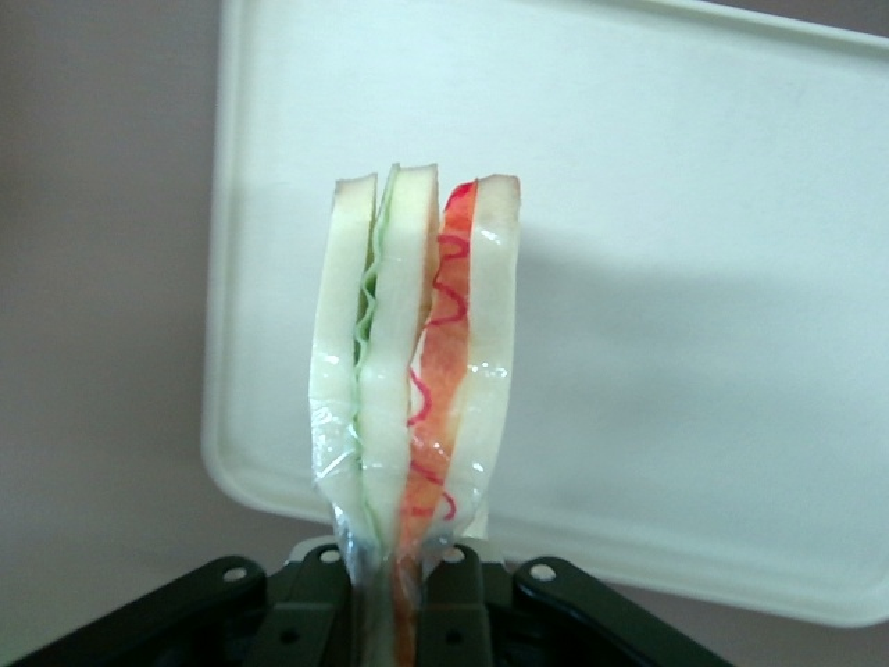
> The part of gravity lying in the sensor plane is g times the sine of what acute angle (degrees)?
19
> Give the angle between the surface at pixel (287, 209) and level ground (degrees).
1
